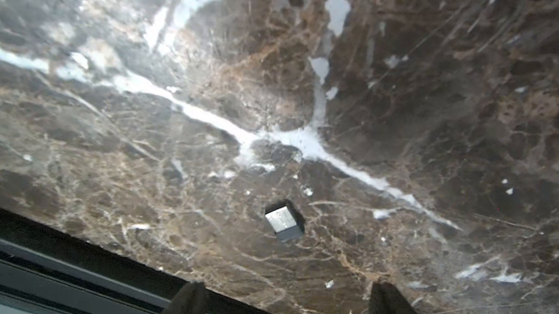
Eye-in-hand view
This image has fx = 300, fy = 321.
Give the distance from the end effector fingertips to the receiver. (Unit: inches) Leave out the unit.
2.0
